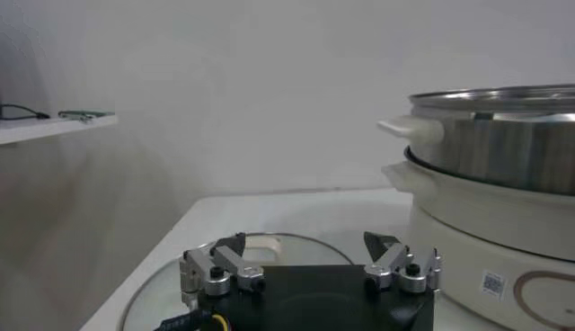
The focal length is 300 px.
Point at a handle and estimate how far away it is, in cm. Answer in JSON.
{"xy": [422, 130], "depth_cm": 29.0}
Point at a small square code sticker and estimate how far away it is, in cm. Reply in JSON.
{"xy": [491, 281], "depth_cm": 26.3}
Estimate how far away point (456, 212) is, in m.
0.284
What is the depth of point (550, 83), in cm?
61.2
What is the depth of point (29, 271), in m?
0.786
